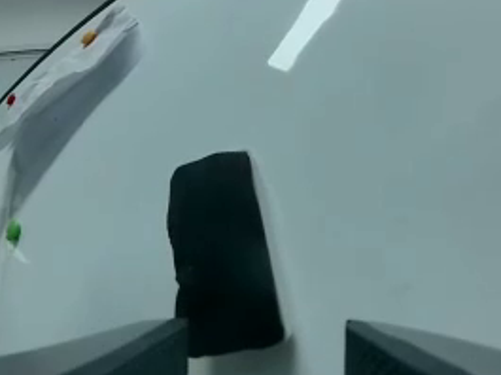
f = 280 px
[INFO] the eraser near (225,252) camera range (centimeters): 13.9
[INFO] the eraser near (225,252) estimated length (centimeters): 10.6
